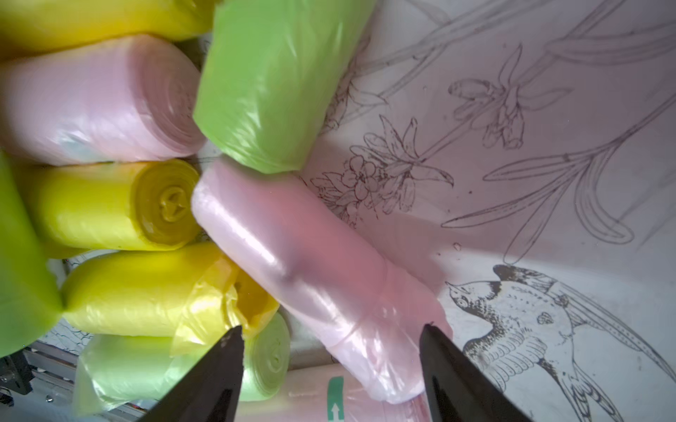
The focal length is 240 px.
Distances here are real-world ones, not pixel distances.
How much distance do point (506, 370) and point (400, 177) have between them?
131mm

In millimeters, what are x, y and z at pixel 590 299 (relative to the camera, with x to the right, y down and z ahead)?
(134, 44, 123)

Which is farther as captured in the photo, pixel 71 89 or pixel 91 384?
pixel 91 384

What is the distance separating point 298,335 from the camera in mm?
176

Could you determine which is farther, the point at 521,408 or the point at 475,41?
the point at 521,408

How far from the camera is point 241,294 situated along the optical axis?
0.394ft

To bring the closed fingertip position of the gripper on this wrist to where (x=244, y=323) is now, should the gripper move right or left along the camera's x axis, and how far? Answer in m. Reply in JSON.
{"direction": "left", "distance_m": 0.045}

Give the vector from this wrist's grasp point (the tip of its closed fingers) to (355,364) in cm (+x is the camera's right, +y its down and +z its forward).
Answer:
(1.0, 1.8, 1.6)

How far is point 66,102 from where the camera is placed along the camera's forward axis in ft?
0.34

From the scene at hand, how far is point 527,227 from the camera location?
119 mm

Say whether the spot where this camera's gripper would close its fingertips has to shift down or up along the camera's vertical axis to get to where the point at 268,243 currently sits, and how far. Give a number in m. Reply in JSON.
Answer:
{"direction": "up", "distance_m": 0.036}

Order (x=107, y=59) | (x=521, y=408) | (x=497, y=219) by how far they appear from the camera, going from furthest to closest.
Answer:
(x=521, y=408)
(x=497, y=219)
(x=107, y=59)

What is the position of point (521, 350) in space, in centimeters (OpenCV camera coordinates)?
(11.2, 7.9, 13.9)

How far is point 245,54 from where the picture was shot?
3.25 inches

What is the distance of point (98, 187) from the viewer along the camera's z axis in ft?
0.39

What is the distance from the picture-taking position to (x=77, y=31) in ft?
0.34

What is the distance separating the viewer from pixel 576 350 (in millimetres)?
132

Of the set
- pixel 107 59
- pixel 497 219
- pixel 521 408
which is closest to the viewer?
pixel 107 59

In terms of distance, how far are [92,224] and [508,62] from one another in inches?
8.25

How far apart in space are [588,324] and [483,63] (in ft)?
0.46

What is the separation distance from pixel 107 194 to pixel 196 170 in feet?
0.15

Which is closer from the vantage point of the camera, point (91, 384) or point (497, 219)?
point (497, 219)

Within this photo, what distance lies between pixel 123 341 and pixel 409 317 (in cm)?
19.1

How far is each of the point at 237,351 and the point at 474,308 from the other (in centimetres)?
12.9

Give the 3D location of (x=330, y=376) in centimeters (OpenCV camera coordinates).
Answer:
(-0.1, 9.7, 14.6)

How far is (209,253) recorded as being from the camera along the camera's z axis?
0.428 ft

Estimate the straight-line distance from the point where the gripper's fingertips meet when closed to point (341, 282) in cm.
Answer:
2.3
